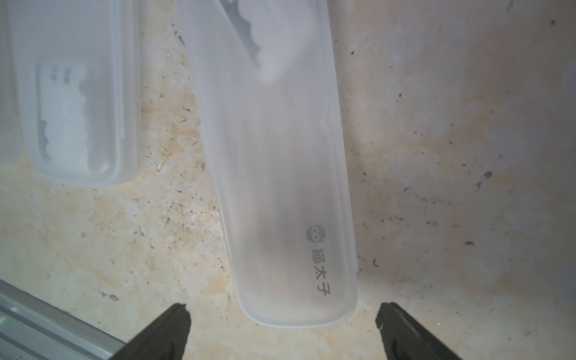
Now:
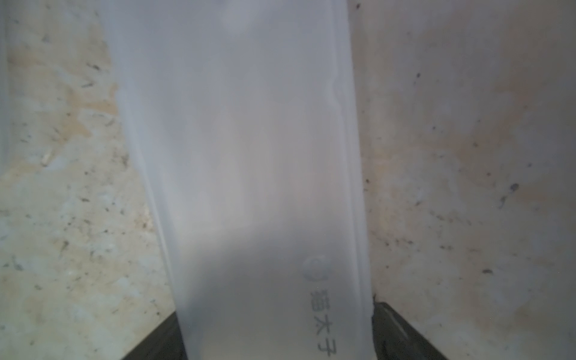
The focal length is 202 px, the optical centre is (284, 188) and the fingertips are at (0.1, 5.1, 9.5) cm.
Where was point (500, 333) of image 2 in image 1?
[486, 295]
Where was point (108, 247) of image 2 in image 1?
[192, 222]
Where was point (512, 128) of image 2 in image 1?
[481, 129]
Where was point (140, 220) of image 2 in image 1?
[211, 203]
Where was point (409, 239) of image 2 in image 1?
[400, 216]
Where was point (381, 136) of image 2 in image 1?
[373, 140]
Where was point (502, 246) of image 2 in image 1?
[481, 223]
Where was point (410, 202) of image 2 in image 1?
[399, 188]
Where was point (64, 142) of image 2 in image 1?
[169, 156]
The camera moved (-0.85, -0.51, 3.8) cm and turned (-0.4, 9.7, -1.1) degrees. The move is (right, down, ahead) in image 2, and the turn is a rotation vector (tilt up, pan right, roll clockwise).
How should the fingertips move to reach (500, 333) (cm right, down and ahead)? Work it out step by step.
Same point in image 1: (486, 295)
Lens distortion: small
Without the rotation = (486, 295) rotated by (0.4, -9.7, 1.1) degrees = (425, 282)
Parallax in x = 425 - 500 = -75 px
Pixels from centre = 425 - 284 = 141 px
Depth = (focal length × move right - pixels from centre × move ahead) / parallax = (202 × (-0.85) - 141 × 3.8) / (-75) = (-171.7 - 535.8) / (-75) = -707.5 / (-75) = 9.4 cm
Right of the camera ≈ 10.2 cm
Down from the camera ≈ 6.3 cm
From the fingertips = (right, down, depth) - fingertips = (10.2, 6.3, 9.4) - (0.1, 5.1, 9.5) = (10.1, 1.2, -0.1) cm
Would closing now pinch that exact spot? no
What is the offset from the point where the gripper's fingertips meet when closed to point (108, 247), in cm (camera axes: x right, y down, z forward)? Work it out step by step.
Same point in image 1: (192, 222)
Lens distortion: small
Without the rotation = (192, 222) rotated by (0.4, -9.7, 1.1) degrees = (146, 222)
Parallax in x = 146 - 108 = 38 px
Pixels from centre = 146 - 284 = -138 px
Depth = (focal length × move right - pixels from centre × move ahead) / parallax = (202 × (-0.85) - (-138) × 3.8) / 38 = (-171.7 - (-524.4)) / 38 = 352.7 / 38 = 9.3 cm
Right of the camera ≈ -8.1 cm
Down from the camera ≈ 2.5 cm
From the fingertips = (right, down, depth) - fingertips = (-8.1, 2.5, 9.3) - (0.1, 5.1, 9.5) = (-8.2, -2.6, -0.2) cm
Would closing now pinch that exact spot? no
